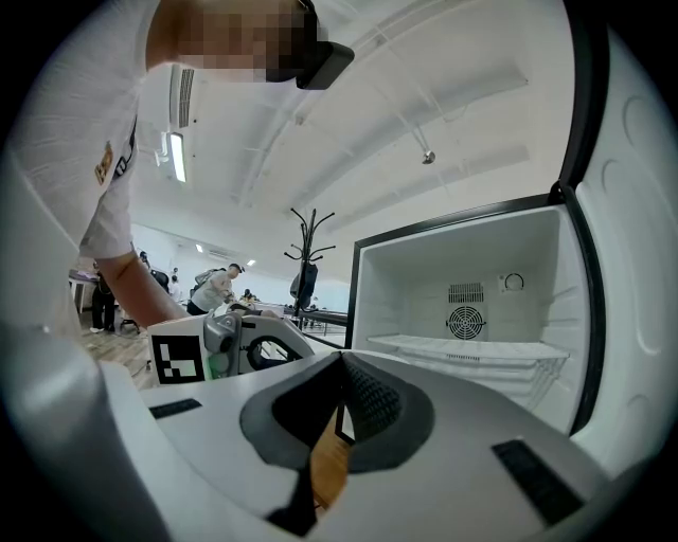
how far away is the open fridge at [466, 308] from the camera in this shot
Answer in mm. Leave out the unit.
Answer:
332
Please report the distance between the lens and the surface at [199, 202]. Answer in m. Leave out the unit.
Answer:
3.716
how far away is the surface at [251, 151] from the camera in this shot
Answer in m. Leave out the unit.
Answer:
2.665
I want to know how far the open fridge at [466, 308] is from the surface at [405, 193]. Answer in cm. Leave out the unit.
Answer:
400.3
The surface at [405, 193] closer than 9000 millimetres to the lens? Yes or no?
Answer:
yes
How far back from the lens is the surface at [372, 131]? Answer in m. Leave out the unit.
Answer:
2.377
